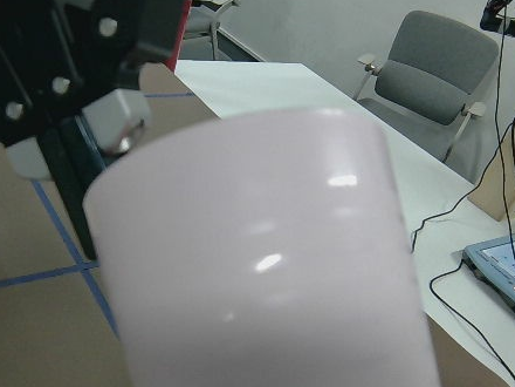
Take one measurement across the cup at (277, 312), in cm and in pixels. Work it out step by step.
Physical size ≈ 6.7 cm
Edge pixels: (124, 347), (416, 282)
Apparent size = √((416 - 124)² + (347 - 282)²) = 299 px
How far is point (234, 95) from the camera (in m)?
1.41
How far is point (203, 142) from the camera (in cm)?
10.9
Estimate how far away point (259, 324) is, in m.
0.10
